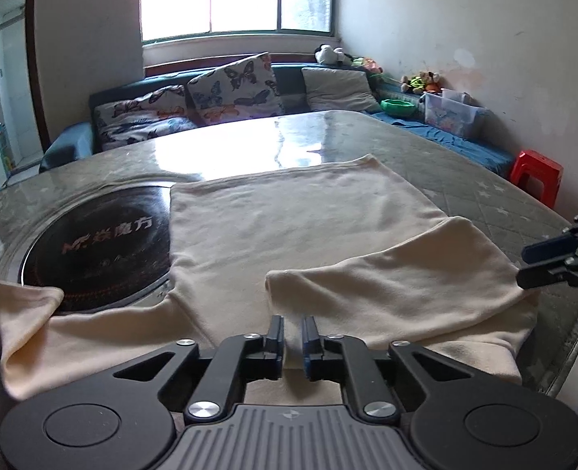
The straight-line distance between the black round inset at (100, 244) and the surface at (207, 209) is 123 millimeters.
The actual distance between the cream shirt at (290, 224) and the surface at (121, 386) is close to 233 millimeters.
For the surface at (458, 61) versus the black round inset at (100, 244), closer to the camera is the black round inset at (100, 244).
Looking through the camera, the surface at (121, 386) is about 62 millimeters away.
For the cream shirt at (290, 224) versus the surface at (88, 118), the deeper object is the surface at (88, 118).
